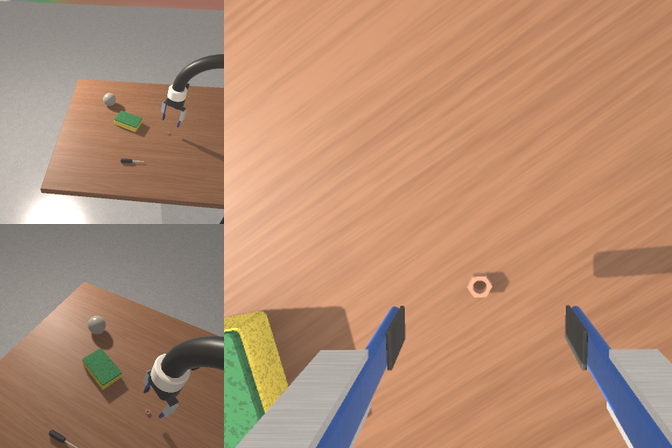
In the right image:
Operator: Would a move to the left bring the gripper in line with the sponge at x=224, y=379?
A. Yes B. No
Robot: A
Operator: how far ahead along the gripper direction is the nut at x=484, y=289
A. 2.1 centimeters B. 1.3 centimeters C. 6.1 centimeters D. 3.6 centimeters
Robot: C
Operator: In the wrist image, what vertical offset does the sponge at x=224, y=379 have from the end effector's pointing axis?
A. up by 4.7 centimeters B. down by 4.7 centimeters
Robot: B
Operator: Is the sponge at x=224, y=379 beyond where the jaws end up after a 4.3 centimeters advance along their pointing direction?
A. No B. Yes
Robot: A
